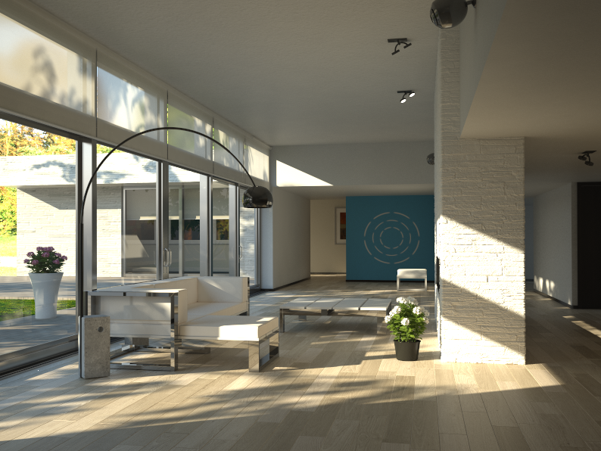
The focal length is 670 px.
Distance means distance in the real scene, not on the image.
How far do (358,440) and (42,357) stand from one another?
3.43m

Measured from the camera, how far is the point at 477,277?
5.85m

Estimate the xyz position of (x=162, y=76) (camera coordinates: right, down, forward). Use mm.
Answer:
(-1670, -1796, 8098)

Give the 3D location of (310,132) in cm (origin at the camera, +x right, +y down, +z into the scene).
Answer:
(19, -171, 1240)

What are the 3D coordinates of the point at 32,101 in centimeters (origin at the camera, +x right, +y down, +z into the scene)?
(-223, -103, 553)

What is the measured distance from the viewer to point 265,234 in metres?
14.1

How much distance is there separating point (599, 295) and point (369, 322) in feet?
13.3

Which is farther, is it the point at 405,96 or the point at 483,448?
the point at 405,96

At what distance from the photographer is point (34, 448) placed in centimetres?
341

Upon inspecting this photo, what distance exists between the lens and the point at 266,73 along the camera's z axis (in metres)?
7.96

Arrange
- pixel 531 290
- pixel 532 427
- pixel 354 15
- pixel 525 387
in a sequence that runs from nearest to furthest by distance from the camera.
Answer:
pixel 532 427 → pixel 525 387 → pixel 354 15 → pixel 531 290

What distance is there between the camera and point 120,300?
563cm

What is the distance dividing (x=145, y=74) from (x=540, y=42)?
18.4 ft

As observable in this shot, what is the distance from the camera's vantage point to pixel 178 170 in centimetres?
903

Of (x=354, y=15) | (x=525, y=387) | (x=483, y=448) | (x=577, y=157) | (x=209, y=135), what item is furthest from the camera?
(x=209, y=135)

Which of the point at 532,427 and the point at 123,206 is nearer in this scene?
the point at 532,427

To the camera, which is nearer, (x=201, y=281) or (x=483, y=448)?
(x=483, y=448)

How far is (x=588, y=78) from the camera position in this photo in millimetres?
3734

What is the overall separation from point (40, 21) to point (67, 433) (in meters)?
3.62

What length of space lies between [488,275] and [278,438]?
2.93m

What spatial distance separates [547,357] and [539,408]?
1.98m

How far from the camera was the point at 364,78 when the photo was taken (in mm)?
8262

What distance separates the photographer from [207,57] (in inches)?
287
